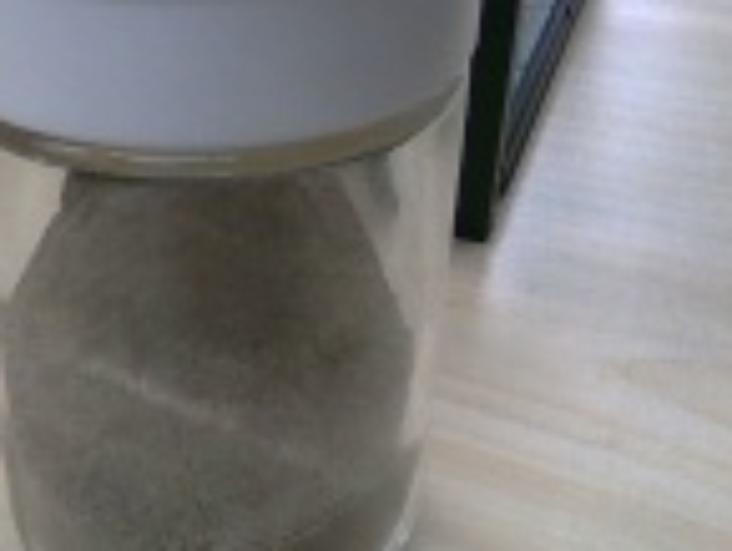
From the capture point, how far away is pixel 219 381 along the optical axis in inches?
4.46

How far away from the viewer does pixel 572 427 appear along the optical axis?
0.189 metres

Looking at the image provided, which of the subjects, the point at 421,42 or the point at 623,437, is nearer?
the point at 421,42

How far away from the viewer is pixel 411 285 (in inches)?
4.77

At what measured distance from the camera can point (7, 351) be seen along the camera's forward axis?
0.120 metres

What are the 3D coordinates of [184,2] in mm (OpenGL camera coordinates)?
(-15, 23, -88)

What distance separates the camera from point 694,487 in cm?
18.1

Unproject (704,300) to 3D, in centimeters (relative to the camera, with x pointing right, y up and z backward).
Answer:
(6.3, -0.4, -22.0)

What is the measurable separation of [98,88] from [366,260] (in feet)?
0.110

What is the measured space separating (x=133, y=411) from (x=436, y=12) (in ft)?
0.169

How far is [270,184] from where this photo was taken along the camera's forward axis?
101 millimetres

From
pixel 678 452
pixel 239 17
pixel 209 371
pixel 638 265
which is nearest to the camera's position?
pixel 239 17

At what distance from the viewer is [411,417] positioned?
137mm

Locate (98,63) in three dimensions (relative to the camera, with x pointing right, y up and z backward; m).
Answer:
(-0.023, 0.018, -0.091)

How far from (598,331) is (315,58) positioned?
127 millimetres

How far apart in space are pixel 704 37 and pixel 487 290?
145 millimetres

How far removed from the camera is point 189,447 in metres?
0.118

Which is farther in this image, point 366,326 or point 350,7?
point 366,326

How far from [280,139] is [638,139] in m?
0.188

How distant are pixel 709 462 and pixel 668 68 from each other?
15.0cm

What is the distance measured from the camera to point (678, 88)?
294 mm

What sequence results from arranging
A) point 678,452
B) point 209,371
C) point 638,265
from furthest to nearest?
point 638,265
point 678,452
point 209,371
